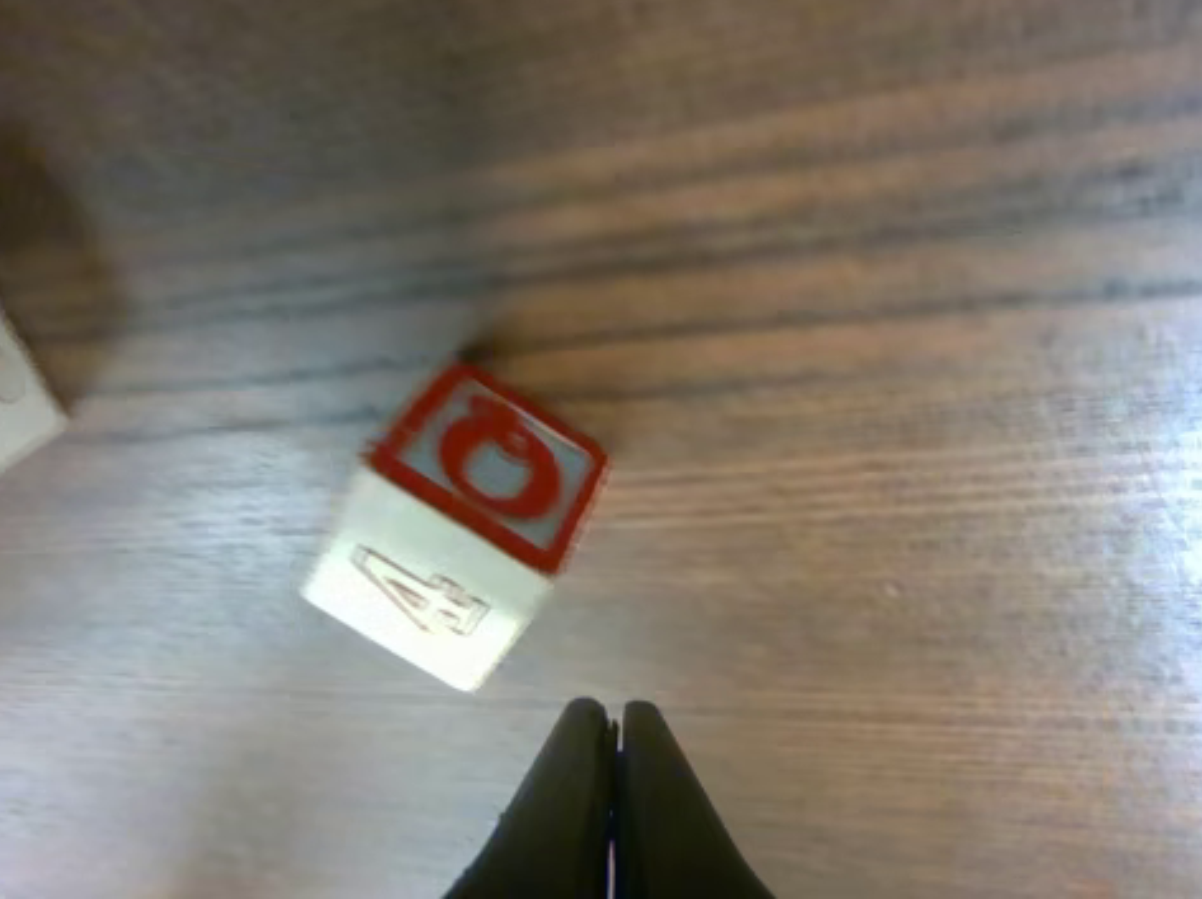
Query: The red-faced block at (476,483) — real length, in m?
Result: 0.041 m
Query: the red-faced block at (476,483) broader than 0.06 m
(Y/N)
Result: N
